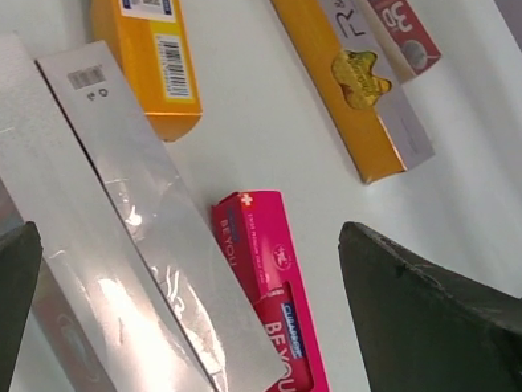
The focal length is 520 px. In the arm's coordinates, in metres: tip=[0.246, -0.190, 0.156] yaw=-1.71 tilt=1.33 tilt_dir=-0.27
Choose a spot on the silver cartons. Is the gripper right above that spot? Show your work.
Silver cartons: at (98, 265)
Where the gripper would land: (90, 291)
Offset right in the picture: about 0.002 m
Offset up in the picture: about 0.011 m
Picture right, in the arm's axes = (cos(yaw), sin(yaw)) = (cos(-1.71), sin(-1.71)) = (-0.139, -0.990)
Picture up, in the arm's axes = (-sin(yaw), cos(yaw)) = (0.990, -0.139)
Move = offset right * picture right + offset up * picture up = 0.002 * (-0.139, -0.990) + 0.011 * (0.990, -0.139) = (0.011, -0.004) m
New position = tip + move = (0.246, -0.190) + (0.011, -0.004) = (0.257, -0.194) m
Distance to move = sqrt(0.011^2 + (-0.004)^2) = 0.012 m
Lined up (within 0.02 m)? 0.012 < 0.02, so yes
